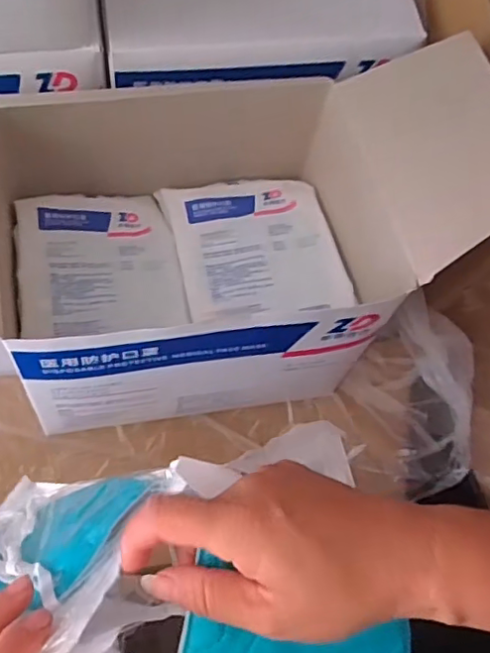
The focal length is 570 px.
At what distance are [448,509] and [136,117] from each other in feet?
1.267

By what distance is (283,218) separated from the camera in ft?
1.641

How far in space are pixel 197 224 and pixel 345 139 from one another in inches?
5.23

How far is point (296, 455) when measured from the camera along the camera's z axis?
350 millimetres

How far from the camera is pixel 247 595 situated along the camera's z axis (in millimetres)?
236

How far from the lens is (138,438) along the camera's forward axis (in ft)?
1.688

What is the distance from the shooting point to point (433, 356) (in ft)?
1.807

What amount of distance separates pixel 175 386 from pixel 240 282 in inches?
4.02

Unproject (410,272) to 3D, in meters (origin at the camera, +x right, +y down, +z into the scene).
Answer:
(0.105, -0.034, 0.392)

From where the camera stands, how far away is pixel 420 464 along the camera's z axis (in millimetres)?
606

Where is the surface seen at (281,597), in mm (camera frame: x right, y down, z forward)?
(14, 108, 228)

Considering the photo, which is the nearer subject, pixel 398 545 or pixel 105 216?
pixel 398 545

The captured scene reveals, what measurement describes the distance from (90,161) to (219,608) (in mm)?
382

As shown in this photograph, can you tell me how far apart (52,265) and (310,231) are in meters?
0.216

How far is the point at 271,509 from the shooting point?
0.234 m

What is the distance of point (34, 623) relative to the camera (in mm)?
232

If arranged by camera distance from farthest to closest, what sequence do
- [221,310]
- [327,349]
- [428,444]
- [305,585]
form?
[428,444] → [221,310] → [327,349] → [305,585]

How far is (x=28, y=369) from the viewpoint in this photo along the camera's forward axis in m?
0.353

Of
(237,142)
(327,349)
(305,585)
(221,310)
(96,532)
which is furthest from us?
(237,142)

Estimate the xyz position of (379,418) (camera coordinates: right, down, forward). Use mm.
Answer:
(126, 89, 565)

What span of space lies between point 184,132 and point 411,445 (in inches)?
14.45

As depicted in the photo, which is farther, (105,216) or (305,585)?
(105,216)

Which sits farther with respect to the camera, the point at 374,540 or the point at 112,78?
the point at 112,78
